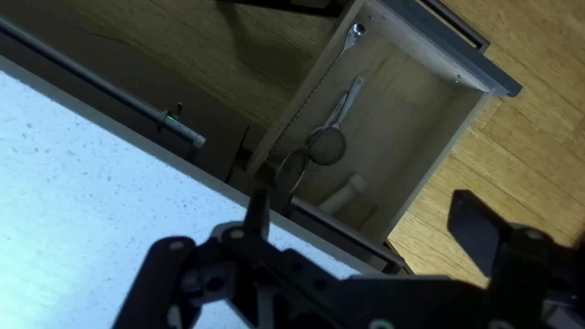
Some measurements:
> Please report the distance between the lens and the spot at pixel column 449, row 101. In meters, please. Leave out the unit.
0.653
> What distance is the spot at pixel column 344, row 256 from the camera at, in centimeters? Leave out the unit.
35.1
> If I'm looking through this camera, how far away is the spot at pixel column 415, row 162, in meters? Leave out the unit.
0.642
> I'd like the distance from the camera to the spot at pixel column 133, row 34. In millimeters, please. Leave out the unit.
1122
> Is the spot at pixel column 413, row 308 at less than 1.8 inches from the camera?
no
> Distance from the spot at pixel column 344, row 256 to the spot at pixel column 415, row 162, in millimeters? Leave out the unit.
355
